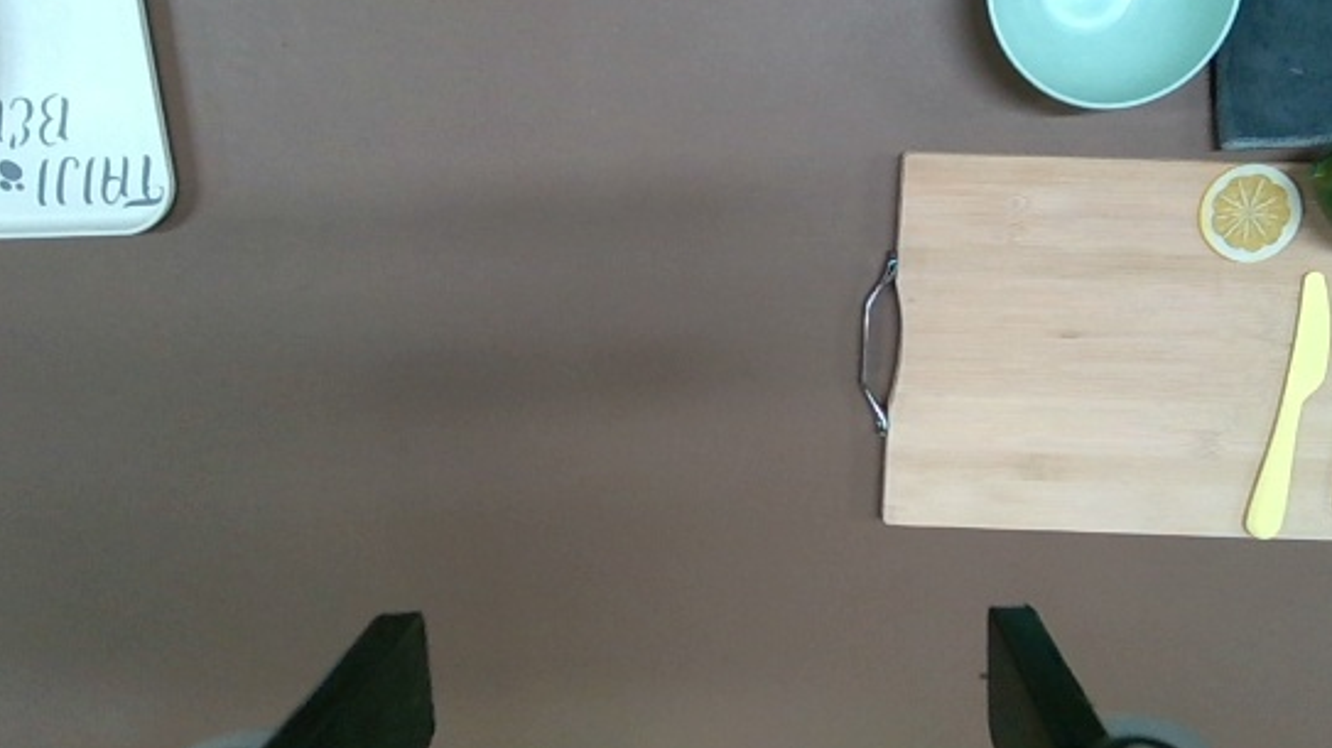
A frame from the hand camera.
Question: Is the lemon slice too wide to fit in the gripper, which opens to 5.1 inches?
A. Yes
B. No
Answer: B

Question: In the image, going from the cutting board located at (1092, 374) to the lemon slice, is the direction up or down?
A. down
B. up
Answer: B

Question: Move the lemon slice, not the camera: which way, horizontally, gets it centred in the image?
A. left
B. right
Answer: A

